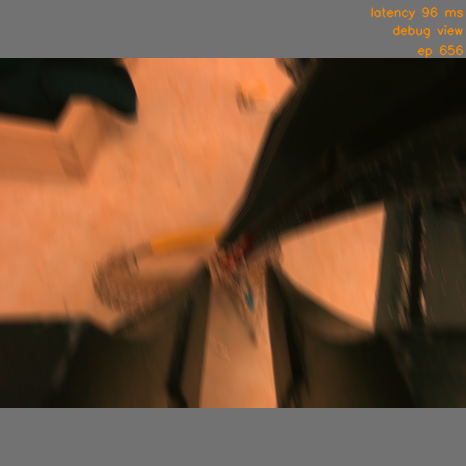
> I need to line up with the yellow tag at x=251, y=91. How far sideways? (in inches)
right by 0.6 inches
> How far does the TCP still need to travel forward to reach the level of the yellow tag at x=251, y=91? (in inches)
12.6 inches
